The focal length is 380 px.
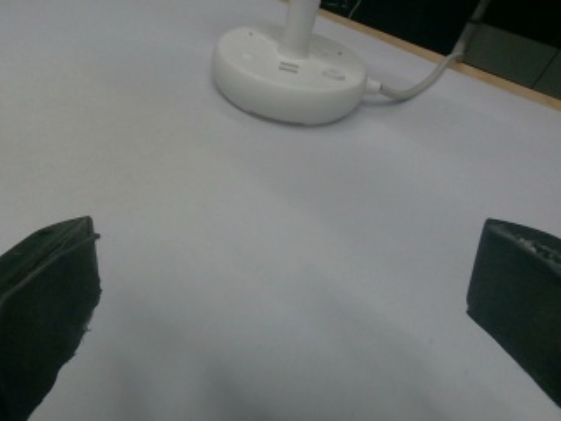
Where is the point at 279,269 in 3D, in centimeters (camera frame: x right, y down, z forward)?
(-0.1, 2.8, 18.0)

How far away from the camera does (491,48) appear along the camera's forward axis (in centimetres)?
154.5

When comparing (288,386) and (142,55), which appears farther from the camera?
(142,55)

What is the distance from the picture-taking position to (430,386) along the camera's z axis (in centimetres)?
15.6

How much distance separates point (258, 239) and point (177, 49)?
217 millimetres

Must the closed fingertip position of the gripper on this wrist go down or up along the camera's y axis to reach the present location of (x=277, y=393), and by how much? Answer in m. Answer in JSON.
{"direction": "down", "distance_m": 0.061}

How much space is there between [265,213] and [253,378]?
0.088 metres

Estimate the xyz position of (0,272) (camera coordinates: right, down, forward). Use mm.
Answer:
(-47, 11, 59)

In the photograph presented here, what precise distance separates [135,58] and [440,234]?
0.257 m

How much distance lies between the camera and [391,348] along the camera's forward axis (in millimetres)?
165

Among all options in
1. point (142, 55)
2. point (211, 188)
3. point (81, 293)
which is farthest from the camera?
point (142, 55)

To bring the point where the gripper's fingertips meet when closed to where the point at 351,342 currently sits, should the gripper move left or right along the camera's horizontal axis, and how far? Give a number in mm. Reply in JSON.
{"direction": "right", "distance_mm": 31}

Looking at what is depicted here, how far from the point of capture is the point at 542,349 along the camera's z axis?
0.075m

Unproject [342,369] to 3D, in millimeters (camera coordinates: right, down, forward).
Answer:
(24, 62, 153)

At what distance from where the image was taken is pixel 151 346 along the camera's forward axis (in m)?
0.140

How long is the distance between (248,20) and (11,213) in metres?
0.327

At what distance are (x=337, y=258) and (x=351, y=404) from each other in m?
0.069

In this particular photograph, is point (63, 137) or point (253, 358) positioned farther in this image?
point (63, 137)

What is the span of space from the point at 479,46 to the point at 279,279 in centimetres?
173.7

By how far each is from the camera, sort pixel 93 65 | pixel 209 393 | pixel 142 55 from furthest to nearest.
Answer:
pixel 142 55 > pixel 93 65 > pixel 209 393

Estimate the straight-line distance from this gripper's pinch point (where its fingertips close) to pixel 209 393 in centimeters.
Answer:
6.7

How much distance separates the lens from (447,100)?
358 millimetres

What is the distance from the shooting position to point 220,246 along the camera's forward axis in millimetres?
182

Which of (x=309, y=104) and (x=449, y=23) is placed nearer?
(x=309, y=104)

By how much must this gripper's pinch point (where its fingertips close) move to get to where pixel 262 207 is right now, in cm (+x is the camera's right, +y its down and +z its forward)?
(-0.8, -0.8, 9.4)

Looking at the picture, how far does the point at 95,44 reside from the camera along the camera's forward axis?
0.300 m

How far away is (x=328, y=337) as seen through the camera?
6.34 inches
